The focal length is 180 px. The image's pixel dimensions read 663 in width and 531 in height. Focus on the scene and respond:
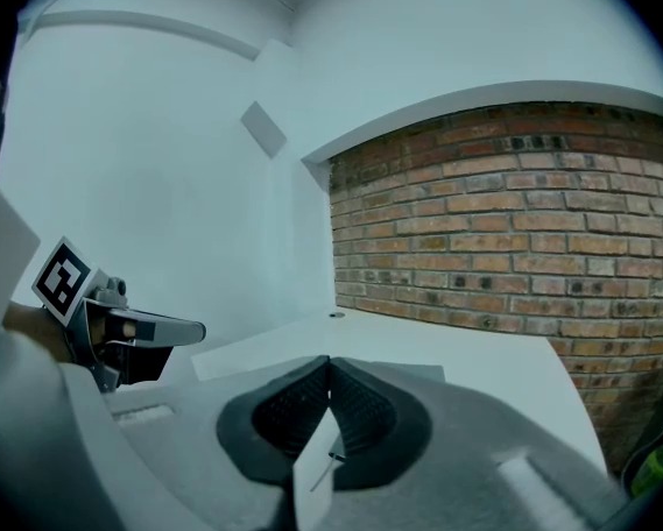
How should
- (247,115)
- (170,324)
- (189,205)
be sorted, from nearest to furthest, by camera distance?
1. (170,324)
2. (189,205)
3. (247,115)

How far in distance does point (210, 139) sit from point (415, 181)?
2.647 ft

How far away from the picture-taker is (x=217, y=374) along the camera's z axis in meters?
0.310

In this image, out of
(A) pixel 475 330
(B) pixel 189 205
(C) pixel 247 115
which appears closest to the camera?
(A) pixel 475 330

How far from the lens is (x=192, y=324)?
0.509 ft

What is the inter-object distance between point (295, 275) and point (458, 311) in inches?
23.19

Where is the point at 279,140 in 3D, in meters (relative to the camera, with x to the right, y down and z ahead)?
(-0.222, -0.546, 0.658)

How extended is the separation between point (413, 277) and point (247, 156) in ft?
2.734

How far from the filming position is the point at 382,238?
64.6 centimetres

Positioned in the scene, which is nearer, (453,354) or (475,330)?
(453,354)

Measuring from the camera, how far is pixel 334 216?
786mm

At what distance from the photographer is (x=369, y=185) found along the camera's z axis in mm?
661

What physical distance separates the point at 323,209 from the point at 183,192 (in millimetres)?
571

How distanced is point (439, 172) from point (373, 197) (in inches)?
10.01

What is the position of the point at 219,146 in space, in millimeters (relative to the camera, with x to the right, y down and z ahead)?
(-453, -497, 570)

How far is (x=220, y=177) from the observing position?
23.06 inches

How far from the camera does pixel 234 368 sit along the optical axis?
13.31 inches

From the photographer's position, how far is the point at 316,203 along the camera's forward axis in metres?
0.755

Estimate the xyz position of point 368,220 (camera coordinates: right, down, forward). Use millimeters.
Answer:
(147, -177, 678)

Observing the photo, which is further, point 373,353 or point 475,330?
point 475,330

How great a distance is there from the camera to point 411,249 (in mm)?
577

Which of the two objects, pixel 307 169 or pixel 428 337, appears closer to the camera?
pixel 428 337

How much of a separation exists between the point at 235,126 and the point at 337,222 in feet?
2.113
